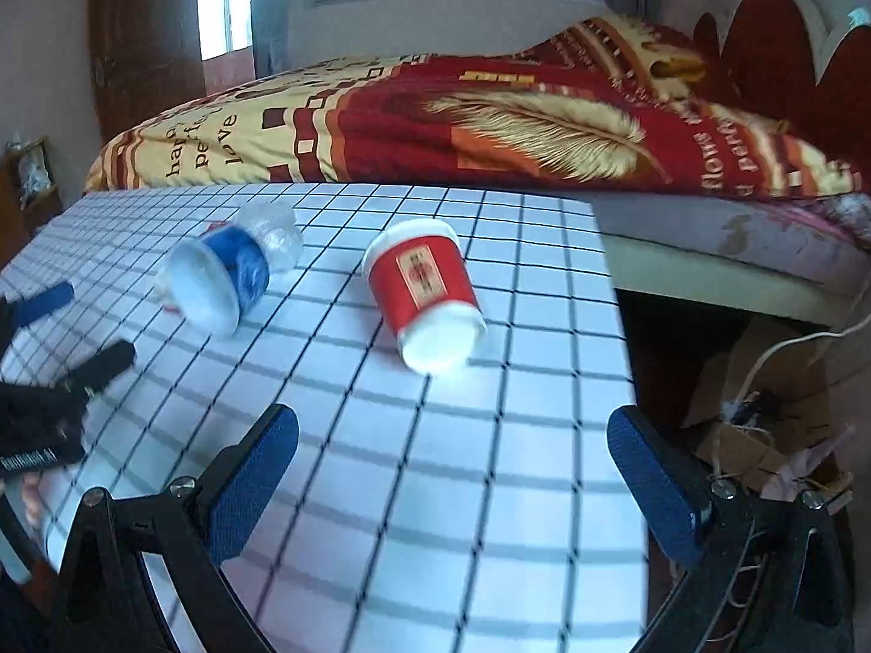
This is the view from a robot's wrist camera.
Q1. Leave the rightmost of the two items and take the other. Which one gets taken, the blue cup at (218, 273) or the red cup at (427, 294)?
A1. the blue cup

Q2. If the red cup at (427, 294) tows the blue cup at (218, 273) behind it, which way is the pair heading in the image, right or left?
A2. right

